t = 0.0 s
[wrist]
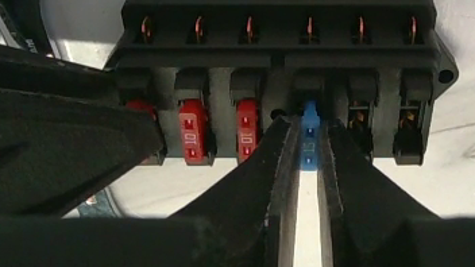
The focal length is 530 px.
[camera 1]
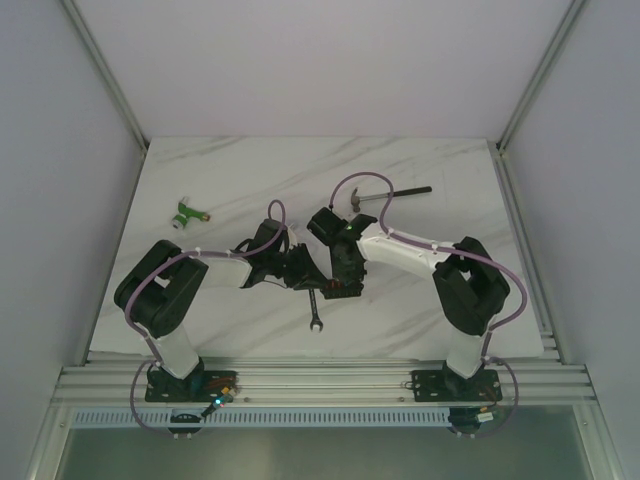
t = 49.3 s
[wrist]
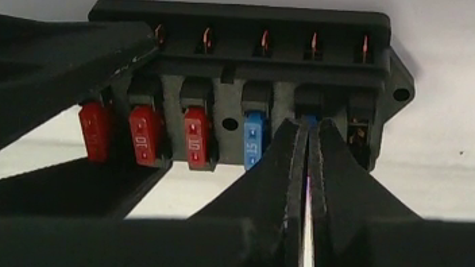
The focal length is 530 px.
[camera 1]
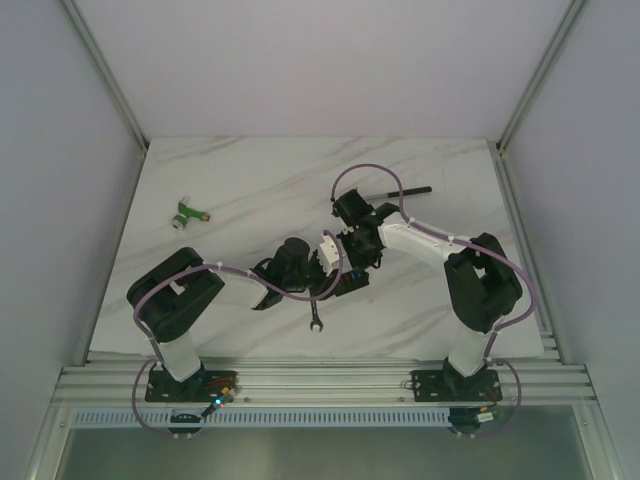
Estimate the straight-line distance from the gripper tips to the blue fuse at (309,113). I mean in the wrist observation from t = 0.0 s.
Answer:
6 mm
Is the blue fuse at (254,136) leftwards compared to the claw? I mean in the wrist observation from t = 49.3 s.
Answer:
Yes
